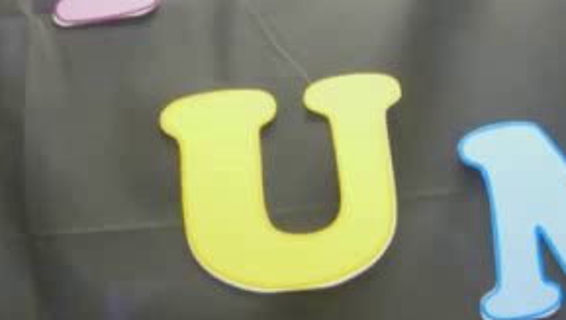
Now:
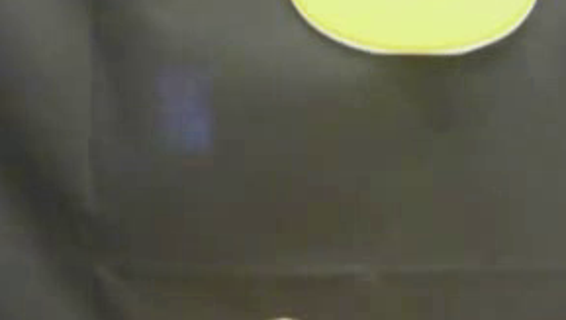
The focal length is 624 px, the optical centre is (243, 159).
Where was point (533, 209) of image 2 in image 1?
out of view
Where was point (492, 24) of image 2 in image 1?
[359, 258]
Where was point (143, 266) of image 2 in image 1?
out of view
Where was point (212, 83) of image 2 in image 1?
[137, 319]
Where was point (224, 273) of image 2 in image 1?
out of view
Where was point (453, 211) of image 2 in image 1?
out of view
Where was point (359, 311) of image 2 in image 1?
out of view
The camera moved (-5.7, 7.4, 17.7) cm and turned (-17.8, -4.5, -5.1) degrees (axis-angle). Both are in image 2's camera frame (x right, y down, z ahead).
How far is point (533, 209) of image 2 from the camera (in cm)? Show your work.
In image 1: out of view, so can't triangulate
Depth by eye ≈ 65.8 cm
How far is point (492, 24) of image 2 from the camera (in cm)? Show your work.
In image 1: (359, 258)
Lens distortion: too large to triangulate
Depth by eye ≈ 65.7 cm
